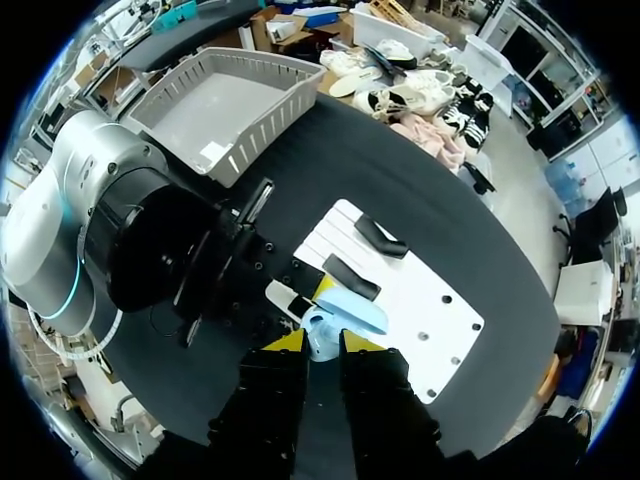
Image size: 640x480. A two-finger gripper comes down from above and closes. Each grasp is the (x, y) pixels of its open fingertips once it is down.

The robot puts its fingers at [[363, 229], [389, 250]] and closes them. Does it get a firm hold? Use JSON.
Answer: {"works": false, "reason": "too_narrow"}

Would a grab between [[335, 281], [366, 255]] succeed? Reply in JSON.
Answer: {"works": false, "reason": "misses"}

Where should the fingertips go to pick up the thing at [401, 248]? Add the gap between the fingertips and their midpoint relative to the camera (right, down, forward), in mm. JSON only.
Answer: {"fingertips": [[366, 253], [386, 228]], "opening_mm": 42, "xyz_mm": [64, -13, 256]}

